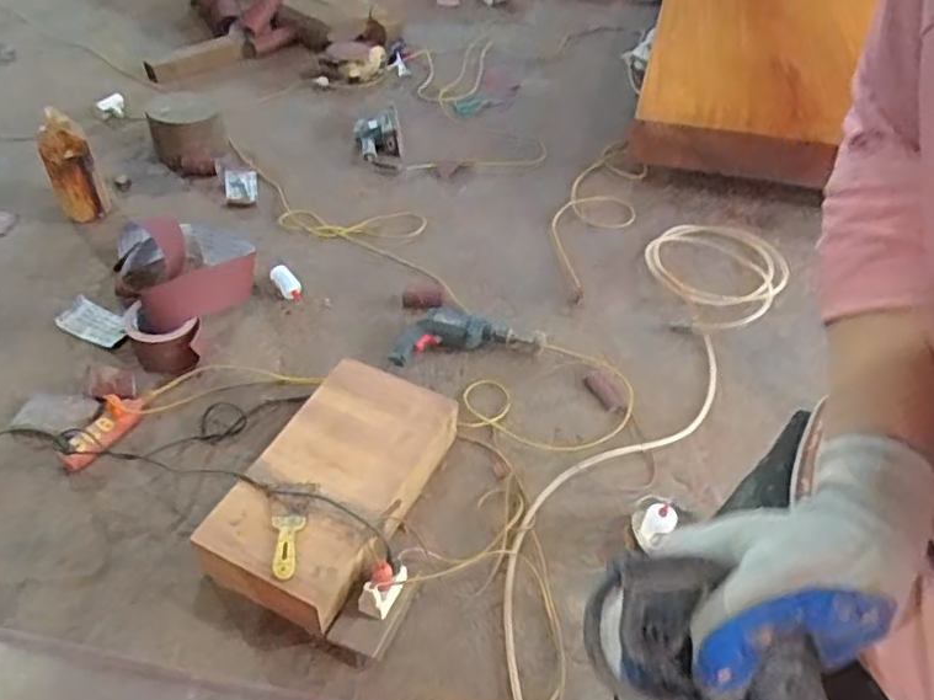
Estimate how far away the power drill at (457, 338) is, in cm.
180.0
